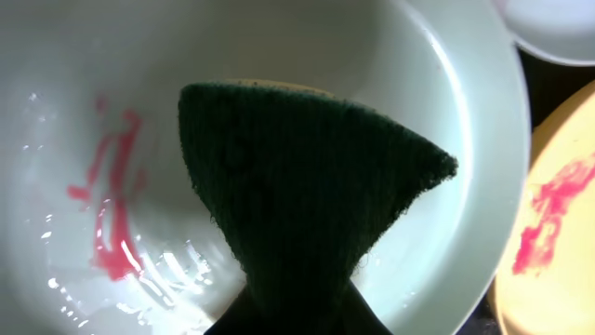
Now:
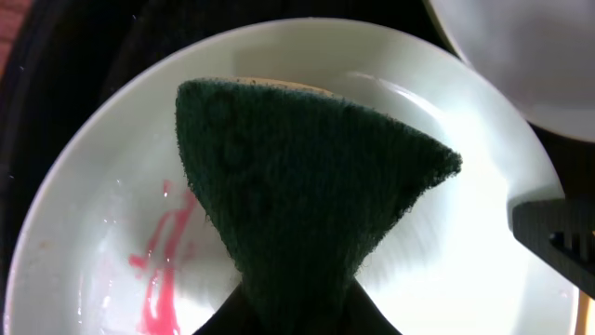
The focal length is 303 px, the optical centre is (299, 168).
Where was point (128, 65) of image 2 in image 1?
out of view
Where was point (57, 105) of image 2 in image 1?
out of view
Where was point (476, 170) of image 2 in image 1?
[454, 72]
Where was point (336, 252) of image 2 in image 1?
on the gripper
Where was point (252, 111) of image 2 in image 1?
on the gripper
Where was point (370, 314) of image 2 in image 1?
on the gripper
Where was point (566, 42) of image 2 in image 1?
out of view
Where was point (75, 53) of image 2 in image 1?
out of view
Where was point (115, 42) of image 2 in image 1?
out of view
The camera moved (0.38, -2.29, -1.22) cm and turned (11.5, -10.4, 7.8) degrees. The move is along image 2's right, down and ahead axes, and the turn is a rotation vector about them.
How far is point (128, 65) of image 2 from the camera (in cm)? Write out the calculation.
Match in image 1: out of view, so can't triangulate
Estimated depth ≈ 10.2 cm
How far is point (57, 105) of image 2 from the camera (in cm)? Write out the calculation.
Match in image 1: out of view, so can't triangulate
Estimated depth ≈ 9.5 cm
